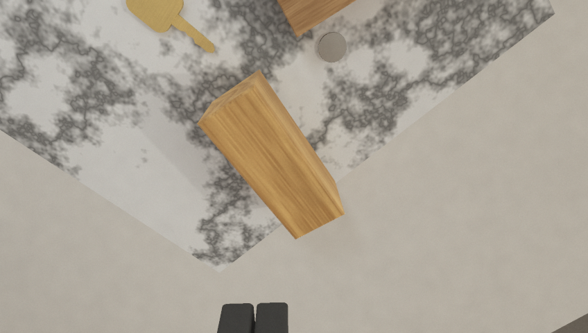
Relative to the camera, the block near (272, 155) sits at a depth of 185 millimeters.
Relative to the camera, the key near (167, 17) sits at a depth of 186 millimeters.
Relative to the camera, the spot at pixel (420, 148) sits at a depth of 239 millimeters.
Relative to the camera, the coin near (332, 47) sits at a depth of 199 millimeters.
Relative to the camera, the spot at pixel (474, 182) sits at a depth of 256 millimeters.
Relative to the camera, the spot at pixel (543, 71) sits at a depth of 213 millimeters.
